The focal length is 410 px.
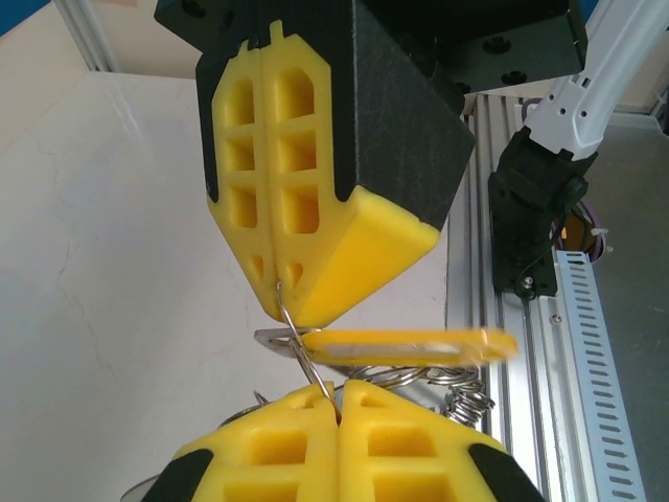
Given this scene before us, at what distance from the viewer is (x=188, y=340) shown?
0.451m

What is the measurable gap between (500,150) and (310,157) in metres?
0.620

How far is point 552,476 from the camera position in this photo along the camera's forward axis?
14.37 inches

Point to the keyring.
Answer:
(298, 350)

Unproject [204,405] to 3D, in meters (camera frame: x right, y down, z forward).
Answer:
(-0.131, 0.154, 0.408)

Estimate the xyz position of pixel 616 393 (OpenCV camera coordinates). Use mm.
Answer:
(281, 143, 406)

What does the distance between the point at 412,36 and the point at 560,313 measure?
0.449 meters

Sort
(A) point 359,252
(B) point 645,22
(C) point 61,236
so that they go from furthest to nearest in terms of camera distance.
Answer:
(C) point 61,236 > (B) point 645,22 > (A) point 359,252

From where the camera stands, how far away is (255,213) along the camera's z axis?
10.4 cm

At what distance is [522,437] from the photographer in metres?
0.385

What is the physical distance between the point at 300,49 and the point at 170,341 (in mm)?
433

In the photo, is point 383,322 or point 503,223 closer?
point 383,322

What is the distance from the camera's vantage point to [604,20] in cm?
34.3

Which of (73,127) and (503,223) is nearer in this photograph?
(503,223)

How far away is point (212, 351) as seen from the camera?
1.451ft

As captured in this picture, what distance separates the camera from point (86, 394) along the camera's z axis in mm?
416

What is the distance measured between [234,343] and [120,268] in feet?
0.621

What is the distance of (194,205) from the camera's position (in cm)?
57.6
